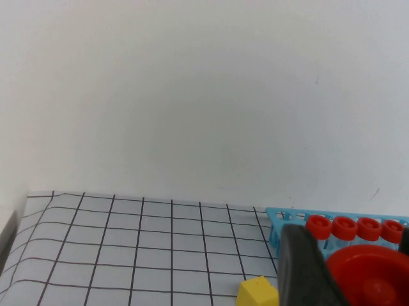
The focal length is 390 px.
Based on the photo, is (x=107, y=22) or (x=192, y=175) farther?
(x=192, y=175)

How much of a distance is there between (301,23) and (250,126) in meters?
0.175

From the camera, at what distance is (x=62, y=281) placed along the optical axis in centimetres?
48.6

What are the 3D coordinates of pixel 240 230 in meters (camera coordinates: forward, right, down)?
(0.658, 0.060, 0.123)

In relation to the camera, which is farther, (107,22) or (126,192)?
(126,192)

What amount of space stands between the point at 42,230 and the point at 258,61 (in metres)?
0.413

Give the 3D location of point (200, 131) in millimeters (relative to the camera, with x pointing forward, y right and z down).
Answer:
(652, -8, -44)

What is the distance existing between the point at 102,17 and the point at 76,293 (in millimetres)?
379

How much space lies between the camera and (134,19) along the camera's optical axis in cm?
56.9

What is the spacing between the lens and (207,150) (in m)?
0.669

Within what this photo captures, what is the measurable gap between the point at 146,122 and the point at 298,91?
0.252m

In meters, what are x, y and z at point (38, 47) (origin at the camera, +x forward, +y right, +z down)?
(0.579, -0.245, -0.164)

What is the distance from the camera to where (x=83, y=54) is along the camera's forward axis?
58.7 cm

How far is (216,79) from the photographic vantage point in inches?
24.16

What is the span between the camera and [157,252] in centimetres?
56.9

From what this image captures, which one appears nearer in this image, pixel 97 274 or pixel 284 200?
pixel 97 274

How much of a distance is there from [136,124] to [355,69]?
0.361 metres

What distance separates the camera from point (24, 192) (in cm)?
68.6

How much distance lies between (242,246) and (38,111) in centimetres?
38.8

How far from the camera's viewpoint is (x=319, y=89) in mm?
628

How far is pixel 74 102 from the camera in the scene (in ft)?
2.029
